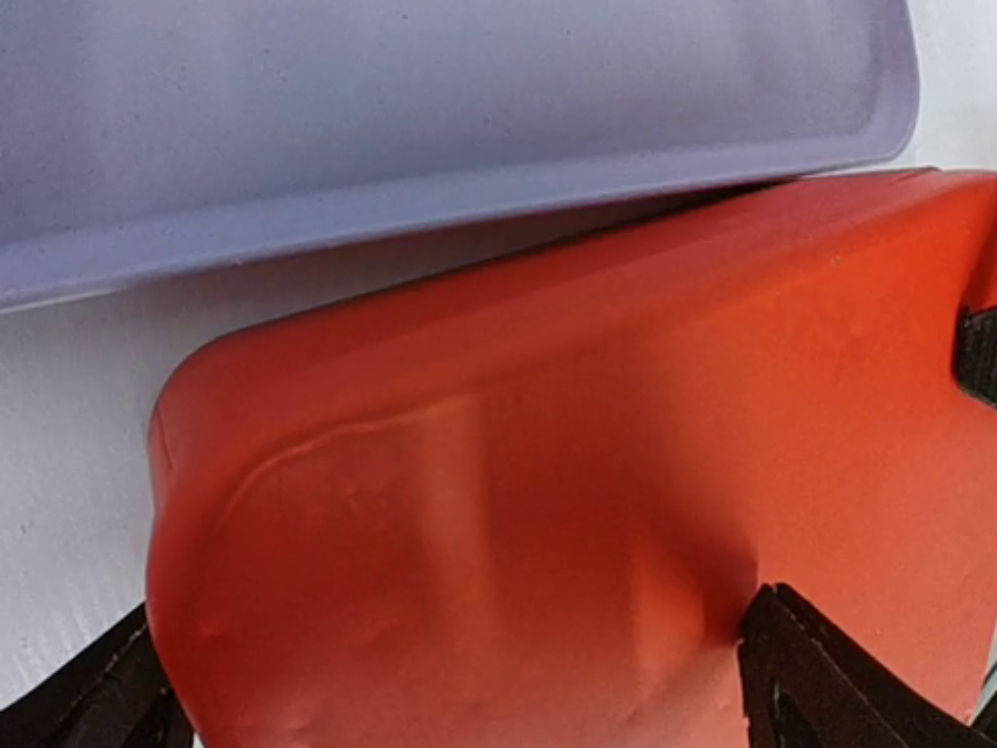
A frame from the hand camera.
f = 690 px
What's the planar correction from the current tool axis to the lilac tray near column 158, row 37? Say it as you would aloud. Left: five centimetres, up: eight centimetres.
Along the approach vector, what's the offset from the TCP to the lilac tray near column 158, row 37? Say it as you would aloud. Five centimetres.
